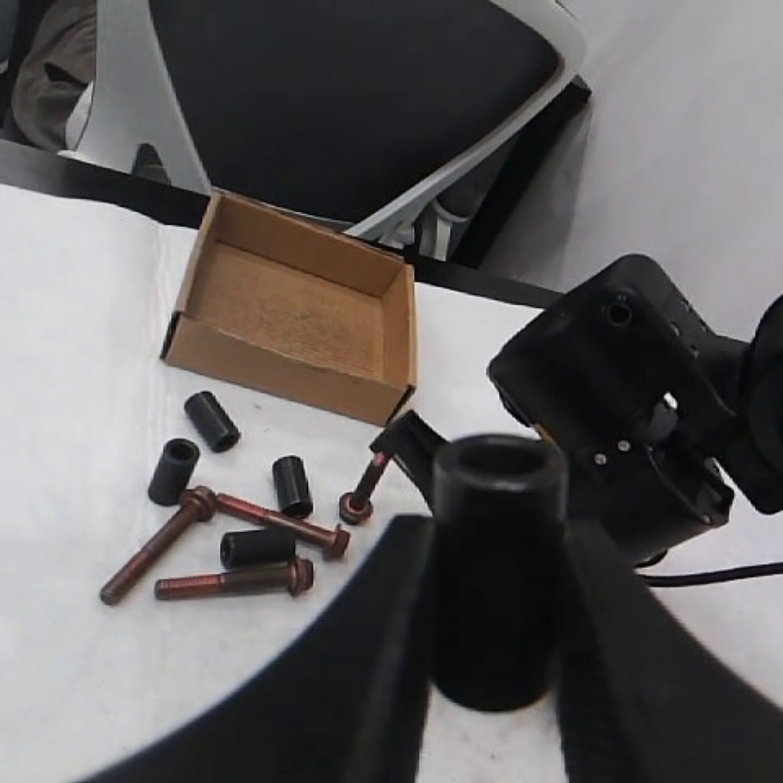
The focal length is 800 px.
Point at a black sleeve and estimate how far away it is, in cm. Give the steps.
Location: (499, 628)
Opposite edges: (483, 710), (503, 435)
Span in the image = √((503 − 483)² + (710 − 435)²) = 276 px
Physical span ≈ 3.7 cm
Depth = focal length × physical span ÷ span in the image = 800 × 3.7 ÷ 276 = 10.7 cm
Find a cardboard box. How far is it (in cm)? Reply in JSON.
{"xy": [283, 374], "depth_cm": 49.7}
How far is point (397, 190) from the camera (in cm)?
92.9
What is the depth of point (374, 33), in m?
0.754
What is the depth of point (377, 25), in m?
0.748
